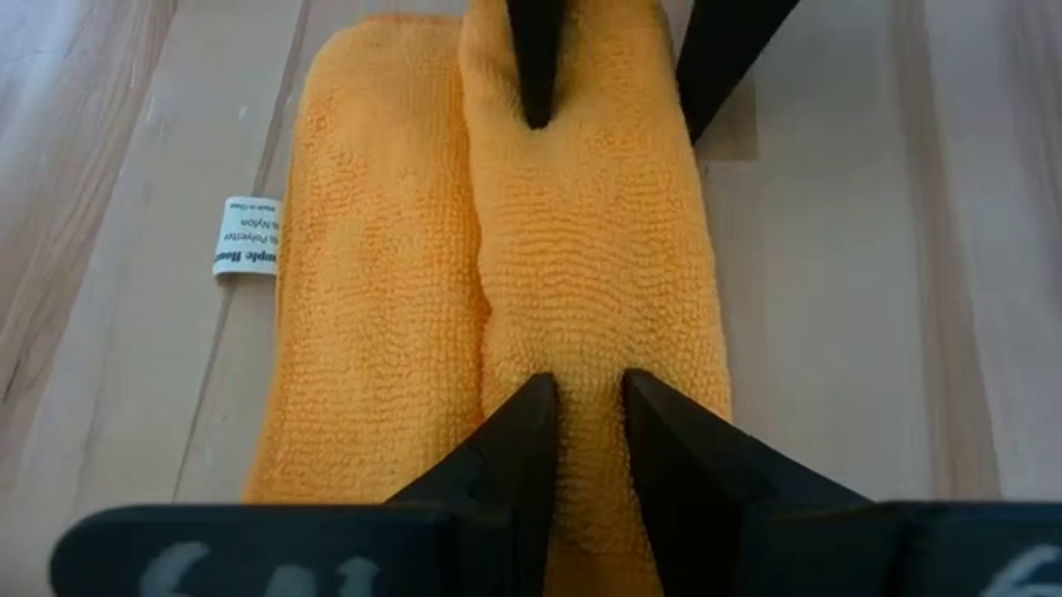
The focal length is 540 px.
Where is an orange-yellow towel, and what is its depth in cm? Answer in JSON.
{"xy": [594, 249], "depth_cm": 11.2}
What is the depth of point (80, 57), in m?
0.169
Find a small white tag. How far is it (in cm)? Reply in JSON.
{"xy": [249, 239], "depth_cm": 14.2}
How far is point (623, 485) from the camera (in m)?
0.101
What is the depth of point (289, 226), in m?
0.128
